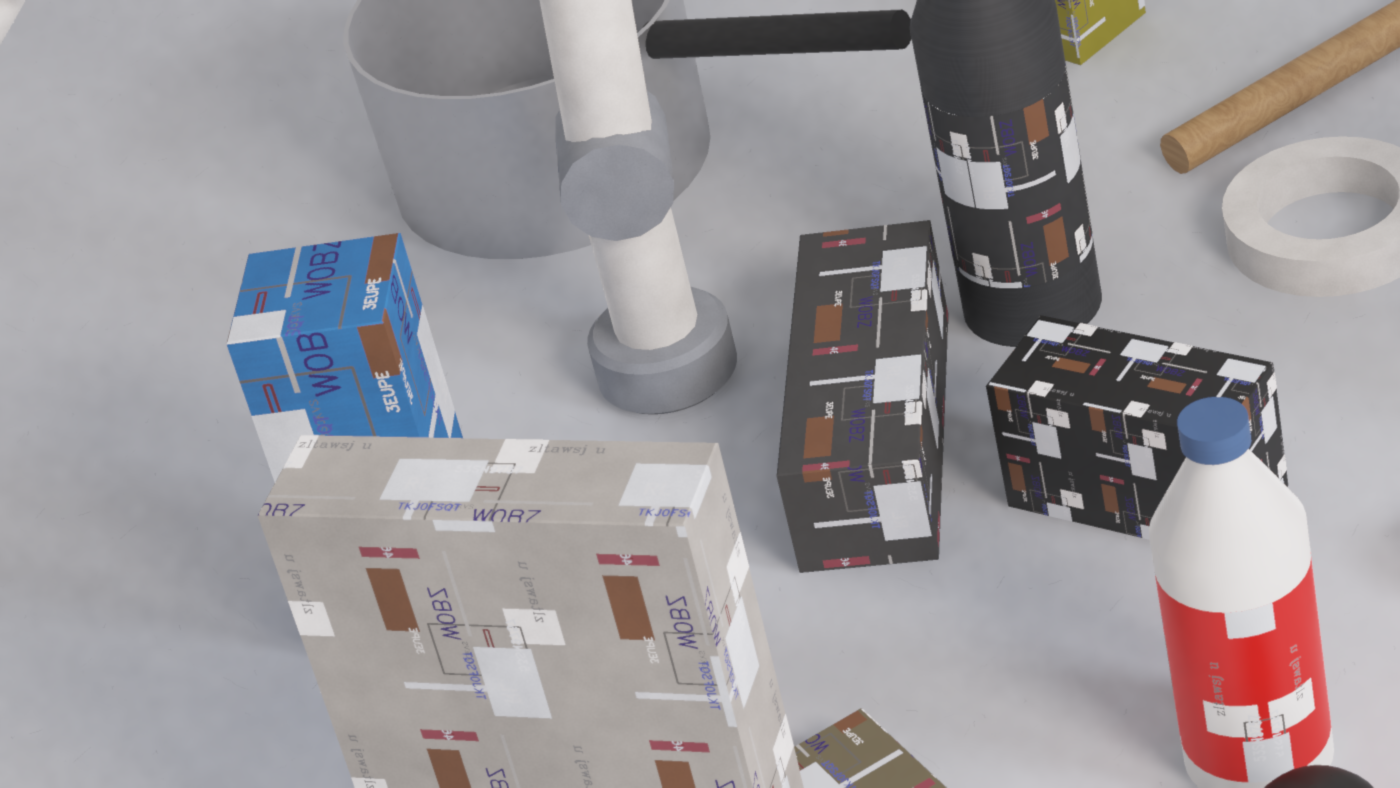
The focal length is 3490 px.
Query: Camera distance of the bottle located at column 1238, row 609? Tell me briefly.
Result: Close to 150cm.
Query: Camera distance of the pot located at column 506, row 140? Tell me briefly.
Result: Close to 198cm.
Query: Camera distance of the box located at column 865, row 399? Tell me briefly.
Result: Close to 176cm.
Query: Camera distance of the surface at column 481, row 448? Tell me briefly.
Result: Close to 144cm.
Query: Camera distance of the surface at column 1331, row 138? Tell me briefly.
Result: Close to 193cm.
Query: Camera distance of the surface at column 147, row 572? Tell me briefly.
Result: Close to 187cm.
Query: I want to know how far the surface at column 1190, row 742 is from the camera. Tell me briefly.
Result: 158cm or so.
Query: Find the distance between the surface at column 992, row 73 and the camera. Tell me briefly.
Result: I'd say 177cm.
